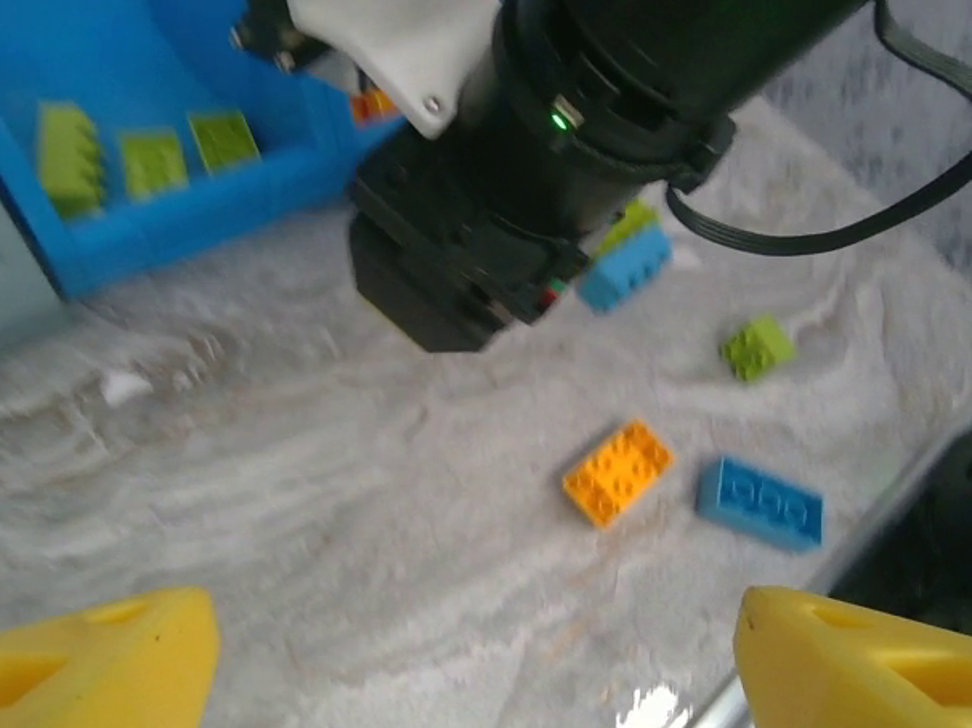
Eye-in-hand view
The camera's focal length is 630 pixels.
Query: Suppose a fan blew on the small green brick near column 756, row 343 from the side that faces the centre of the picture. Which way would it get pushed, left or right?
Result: right
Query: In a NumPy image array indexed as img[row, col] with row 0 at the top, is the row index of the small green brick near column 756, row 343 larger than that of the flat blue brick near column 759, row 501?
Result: no
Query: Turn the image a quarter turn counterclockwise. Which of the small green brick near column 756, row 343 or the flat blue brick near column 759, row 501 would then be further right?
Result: the flat blue brick
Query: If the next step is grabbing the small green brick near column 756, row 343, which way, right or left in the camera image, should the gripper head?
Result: right
